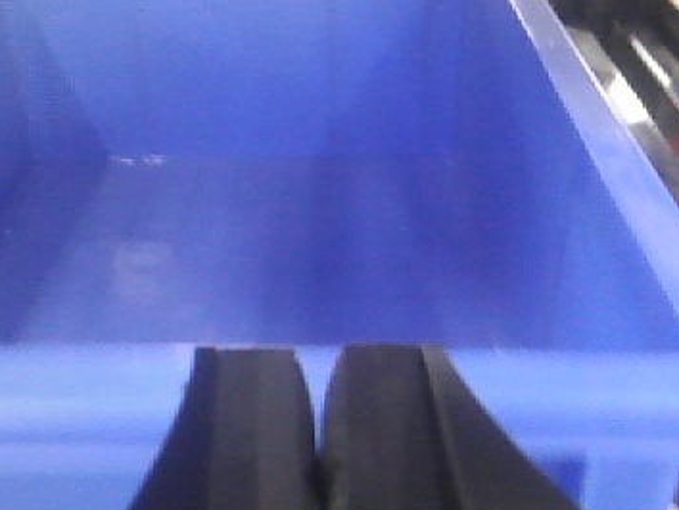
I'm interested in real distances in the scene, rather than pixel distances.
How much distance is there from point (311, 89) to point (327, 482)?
595 millimetres

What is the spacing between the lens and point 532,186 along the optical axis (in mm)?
423

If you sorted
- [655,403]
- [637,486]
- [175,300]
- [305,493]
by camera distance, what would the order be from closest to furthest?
[305,493]
[655,403]
[637,486]
[175,300]

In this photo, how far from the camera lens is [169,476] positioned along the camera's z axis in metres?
0.09

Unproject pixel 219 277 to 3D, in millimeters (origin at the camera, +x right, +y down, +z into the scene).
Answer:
(-69, 13, 556)

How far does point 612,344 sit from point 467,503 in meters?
0.24

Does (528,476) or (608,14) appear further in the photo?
(608,14)

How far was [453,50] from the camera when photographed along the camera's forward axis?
25.78 inches

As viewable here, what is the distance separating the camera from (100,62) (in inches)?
25.77

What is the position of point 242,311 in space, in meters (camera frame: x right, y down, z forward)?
(-0.053, 0.031, 0.526)

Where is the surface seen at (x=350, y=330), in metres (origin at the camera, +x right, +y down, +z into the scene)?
(0.006, 0.040, 0.510)

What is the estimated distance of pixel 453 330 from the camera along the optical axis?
0.51 meters

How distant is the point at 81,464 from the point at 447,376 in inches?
5.98

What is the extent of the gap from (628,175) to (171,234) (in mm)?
344

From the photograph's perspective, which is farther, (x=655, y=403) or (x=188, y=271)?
(x=188, y=271)

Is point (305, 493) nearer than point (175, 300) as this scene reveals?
Yes

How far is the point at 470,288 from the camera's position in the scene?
54.2 centimetres

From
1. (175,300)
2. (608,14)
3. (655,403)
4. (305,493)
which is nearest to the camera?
(305,493)

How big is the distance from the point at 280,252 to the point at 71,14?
228mm

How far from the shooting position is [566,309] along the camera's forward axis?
36.5 centimetres

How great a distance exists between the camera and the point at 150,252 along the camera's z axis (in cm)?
57.8

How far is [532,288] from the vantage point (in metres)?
0.42

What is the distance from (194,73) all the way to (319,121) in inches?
3.75
